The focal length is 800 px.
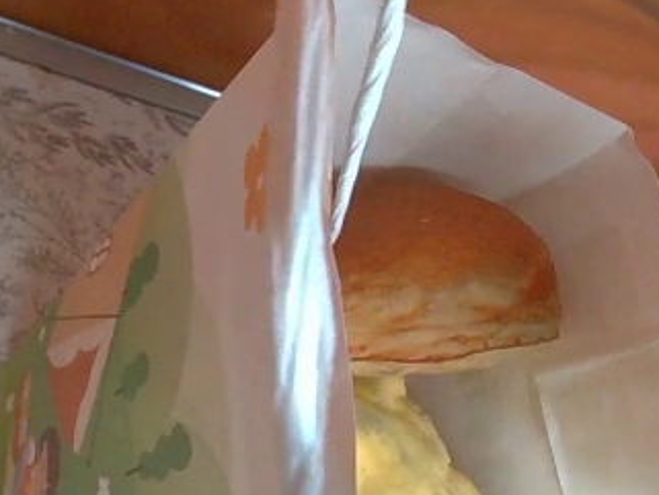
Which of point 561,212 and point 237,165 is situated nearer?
point 237,165

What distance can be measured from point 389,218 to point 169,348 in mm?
67

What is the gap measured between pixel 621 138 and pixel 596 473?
98 millimetres

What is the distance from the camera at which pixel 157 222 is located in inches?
9.12

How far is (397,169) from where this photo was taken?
236 millimetres

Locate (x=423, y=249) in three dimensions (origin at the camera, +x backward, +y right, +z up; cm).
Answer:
(-19.8, 2.3, -0.1)

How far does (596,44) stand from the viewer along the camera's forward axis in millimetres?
557

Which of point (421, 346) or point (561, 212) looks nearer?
point (421, 346)

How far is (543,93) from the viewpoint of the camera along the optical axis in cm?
22.0

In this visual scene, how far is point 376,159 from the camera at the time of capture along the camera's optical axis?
229 millimetres

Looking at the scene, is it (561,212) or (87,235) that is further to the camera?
(87,235)

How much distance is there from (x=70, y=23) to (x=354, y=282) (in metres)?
0.366

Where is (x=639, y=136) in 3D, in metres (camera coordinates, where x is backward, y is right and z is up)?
(-0.654, 0.249, 0.088)

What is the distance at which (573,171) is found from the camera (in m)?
0.249

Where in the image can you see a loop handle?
(321,120)

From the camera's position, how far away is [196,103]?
0.521 meters

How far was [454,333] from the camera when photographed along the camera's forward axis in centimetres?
19.3

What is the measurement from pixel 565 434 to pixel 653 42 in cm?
40.8
